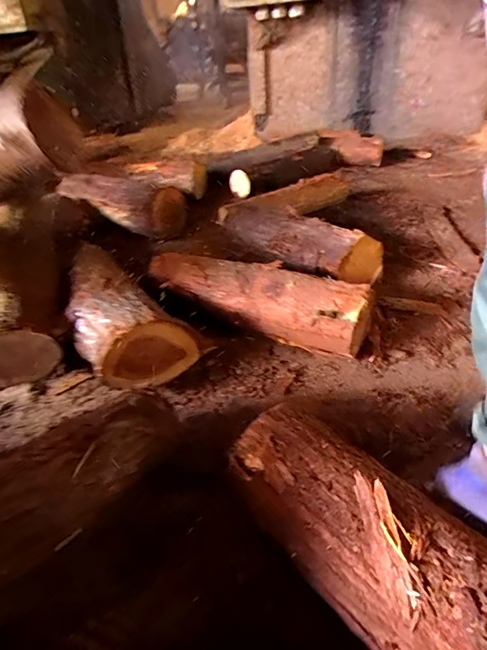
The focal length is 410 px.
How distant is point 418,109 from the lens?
6.698 feet

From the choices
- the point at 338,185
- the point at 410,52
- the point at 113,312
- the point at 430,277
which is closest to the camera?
the point at 113,312

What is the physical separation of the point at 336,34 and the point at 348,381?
1.855 meters

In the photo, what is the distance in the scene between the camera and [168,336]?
73.3cm

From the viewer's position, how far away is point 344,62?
1981 mm

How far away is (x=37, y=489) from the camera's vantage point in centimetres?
38.4

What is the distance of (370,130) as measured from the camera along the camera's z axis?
212.0cm

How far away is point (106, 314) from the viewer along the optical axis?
737 millimetres

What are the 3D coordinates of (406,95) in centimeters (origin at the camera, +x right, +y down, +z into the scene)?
(80.9, -114.0, 202.8)

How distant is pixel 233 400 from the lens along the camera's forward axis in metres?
0.744

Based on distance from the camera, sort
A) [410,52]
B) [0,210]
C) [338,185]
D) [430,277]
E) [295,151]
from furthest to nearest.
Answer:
[410,52]
[295,151]
[338,185]
[430,277]
[0,210]

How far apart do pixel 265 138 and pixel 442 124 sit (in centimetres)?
89.2

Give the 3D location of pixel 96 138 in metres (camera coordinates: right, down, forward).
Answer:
(-0.922, -1.169, 2.565)

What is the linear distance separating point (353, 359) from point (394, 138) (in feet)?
5.547

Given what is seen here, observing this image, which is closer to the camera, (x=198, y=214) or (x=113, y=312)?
(x=113, y=312)

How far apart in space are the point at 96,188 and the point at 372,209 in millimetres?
966

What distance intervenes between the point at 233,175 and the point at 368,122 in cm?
96.5

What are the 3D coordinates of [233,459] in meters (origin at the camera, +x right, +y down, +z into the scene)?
(-0.013, 0.163, 0.495)

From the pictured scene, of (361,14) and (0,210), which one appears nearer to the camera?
(0,210)

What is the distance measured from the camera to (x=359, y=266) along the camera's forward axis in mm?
940

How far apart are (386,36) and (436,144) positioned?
1.798 ft

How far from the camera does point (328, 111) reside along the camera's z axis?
6.690 ft

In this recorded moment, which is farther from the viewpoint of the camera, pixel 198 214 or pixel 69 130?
pixel 198 214
